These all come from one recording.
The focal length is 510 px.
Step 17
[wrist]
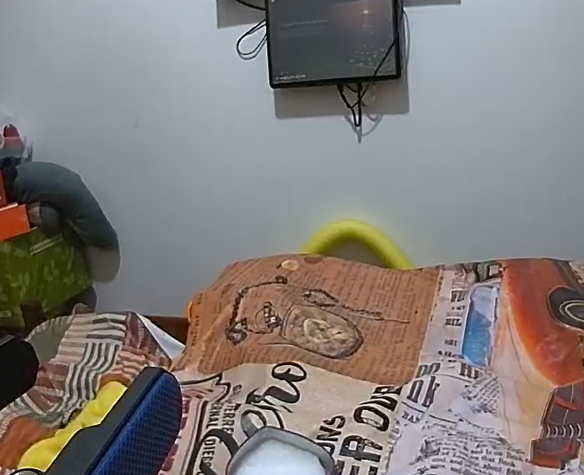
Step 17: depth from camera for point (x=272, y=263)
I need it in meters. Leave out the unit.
1.0
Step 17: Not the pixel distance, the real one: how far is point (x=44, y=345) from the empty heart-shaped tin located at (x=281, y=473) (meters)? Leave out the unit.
1.0
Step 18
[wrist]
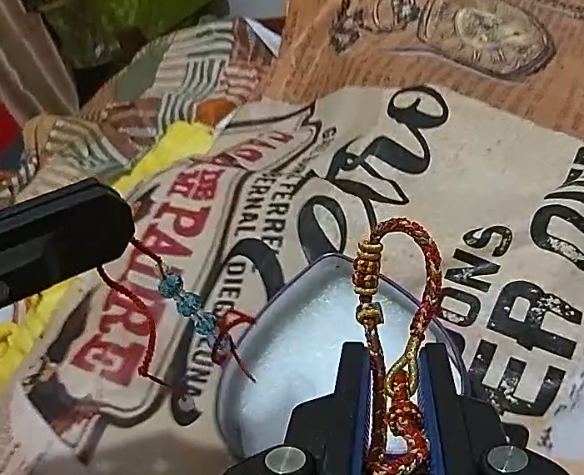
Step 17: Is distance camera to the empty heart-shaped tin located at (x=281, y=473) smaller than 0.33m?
no
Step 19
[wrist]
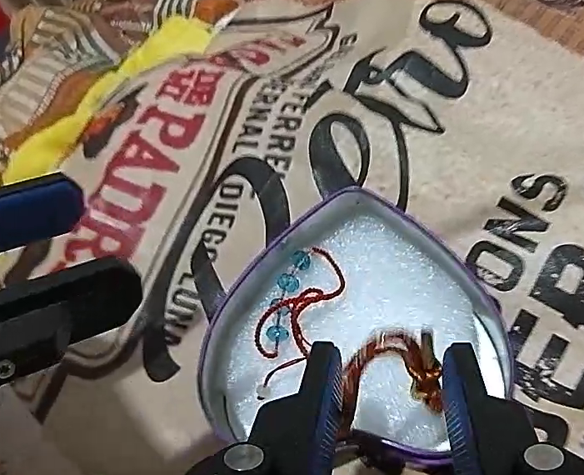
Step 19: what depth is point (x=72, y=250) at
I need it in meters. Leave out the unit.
0.2
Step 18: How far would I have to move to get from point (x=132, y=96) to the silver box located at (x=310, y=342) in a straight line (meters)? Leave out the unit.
0.9
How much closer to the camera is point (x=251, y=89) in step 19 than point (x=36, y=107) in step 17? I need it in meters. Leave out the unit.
1.6
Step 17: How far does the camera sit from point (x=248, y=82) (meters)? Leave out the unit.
1.6
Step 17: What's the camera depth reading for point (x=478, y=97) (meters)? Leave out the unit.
1.4
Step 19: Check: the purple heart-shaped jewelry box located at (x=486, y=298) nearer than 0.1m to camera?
no
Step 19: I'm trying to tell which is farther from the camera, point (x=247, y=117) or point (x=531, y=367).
point (x=247, y=117)
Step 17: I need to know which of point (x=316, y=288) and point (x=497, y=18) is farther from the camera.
point (x=497, y=18)
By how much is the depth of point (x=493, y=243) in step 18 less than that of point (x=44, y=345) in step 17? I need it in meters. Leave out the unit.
1.0
